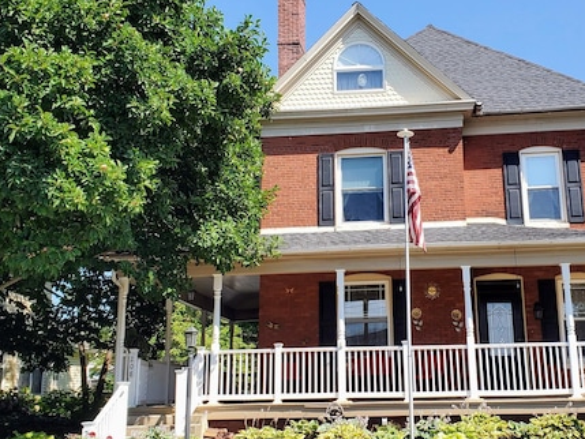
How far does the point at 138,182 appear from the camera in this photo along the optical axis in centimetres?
971

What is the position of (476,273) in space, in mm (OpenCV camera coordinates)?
(3805, 1114, 14246)

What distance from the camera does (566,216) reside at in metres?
14.5

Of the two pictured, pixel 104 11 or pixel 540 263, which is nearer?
pixel 104 11

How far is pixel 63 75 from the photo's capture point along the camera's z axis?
29.1 ft

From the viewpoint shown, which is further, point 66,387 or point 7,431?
point 66,387

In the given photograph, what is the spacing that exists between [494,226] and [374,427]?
508 centimetres

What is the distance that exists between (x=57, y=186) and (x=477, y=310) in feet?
29.7

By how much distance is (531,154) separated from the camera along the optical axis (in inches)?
589

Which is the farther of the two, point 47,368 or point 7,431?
point 47,368

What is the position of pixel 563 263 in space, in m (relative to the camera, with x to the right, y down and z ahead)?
(4.96, 0.81, 12.53)

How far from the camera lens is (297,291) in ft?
48.0

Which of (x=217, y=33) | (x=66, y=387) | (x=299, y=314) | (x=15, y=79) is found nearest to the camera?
(x=15, y=79)

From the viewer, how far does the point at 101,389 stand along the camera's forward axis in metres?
17.0

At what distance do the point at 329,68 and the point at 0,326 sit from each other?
906 centimetres

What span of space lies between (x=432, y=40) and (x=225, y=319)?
9.80 meters

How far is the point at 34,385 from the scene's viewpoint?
87.7ft

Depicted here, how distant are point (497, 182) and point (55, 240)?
9.49 meters

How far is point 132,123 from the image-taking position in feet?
32.5

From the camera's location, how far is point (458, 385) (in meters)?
12.1

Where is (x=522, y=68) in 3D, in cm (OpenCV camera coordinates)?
(555, -363, 1648)

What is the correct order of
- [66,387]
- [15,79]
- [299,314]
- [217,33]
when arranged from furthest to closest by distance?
[66,387] → [299,314] → [217,33] → [15,79]

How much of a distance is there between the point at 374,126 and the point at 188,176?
4878mm
